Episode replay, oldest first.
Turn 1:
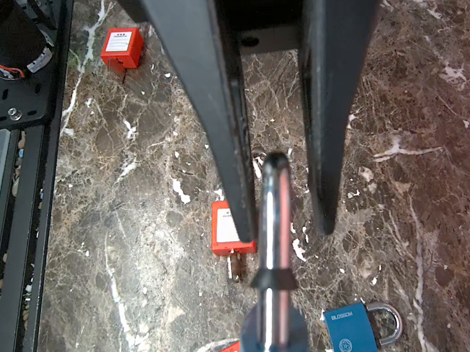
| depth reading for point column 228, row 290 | 28.0 cm. |
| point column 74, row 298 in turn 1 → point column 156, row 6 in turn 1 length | 29.6 cm. |
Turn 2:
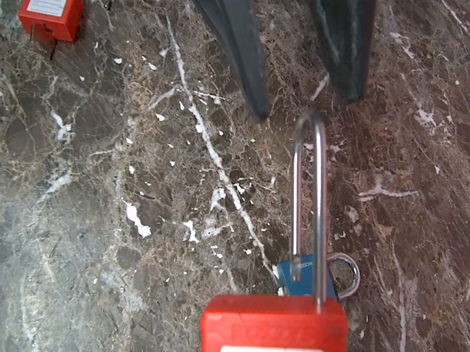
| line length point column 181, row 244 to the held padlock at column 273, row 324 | 18.7 cm. |
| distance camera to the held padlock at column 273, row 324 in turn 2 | 7.8 cm. |
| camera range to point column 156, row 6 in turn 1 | 8.3 cm. |
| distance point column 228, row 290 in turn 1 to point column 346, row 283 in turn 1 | 10.6 cm. |
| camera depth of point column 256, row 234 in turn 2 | 26.7 cm. |
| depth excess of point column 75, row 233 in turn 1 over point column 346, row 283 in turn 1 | 6.8 cm. |
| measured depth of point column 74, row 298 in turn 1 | 30.3 cm. |
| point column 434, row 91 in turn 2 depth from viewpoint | 36.3 cm. |
